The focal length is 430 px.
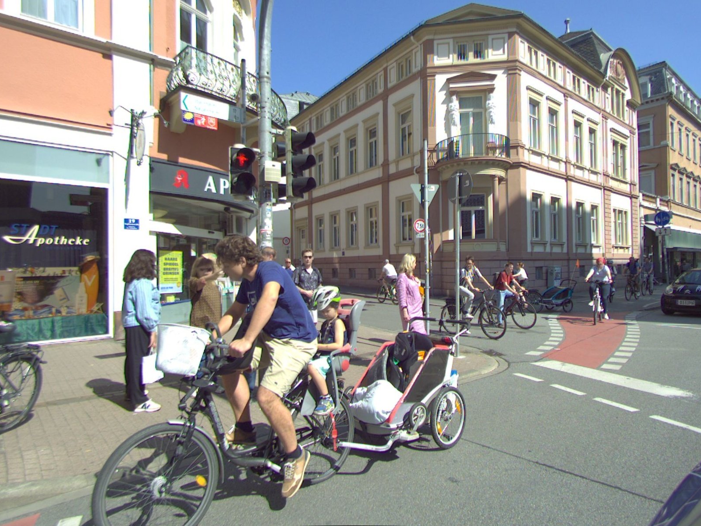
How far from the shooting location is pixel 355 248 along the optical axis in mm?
25418

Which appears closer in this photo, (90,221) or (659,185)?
(90,221)

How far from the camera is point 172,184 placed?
31.5ft

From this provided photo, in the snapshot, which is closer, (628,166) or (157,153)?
(157,153)

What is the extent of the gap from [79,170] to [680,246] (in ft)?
125

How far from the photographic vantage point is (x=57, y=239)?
8149 millimetres

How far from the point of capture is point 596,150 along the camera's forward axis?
25.4 m

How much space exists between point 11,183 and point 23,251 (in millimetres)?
1255

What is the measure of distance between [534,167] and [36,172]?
18.9 m

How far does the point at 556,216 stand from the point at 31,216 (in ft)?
70.5

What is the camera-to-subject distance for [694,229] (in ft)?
124

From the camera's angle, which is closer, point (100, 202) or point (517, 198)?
point (100, 202)

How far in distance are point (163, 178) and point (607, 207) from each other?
994 inches

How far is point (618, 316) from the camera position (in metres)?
13.1

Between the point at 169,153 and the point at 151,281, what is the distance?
563 cm

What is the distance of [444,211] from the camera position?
19760 millimetres

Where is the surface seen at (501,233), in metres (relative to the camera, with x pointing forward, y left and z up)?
(19.37, -6.78, 1.27)

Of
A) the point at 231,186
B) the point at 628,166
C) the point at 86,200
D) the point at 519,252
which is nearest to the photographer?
the point at 231,186

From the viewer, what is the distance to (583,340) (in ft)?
28.8

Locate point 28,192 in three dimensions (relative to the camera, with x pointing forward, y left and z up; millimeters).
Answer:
(8481, 6252, 1326)

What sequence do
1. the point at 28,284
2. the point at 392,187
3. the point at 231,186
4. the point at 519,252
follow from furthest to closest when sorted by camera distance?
the point at 392,187 → the point at 519,252 → the point at 28,284 → the point at 231,186

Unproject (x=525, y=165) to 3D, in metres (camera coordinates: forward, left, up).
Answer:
(19.43, -7.89, 4.23)

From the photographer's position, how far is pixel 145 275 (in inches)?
188
